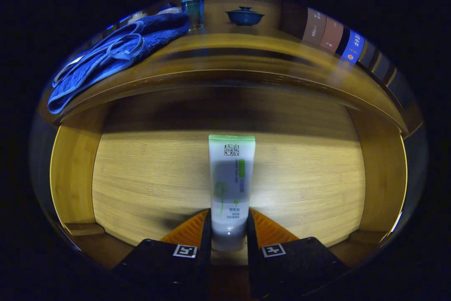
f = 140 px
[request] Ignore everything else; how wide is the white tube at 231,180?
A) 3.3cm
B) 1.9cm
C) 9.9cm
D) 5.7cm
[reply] A) 3.3cm
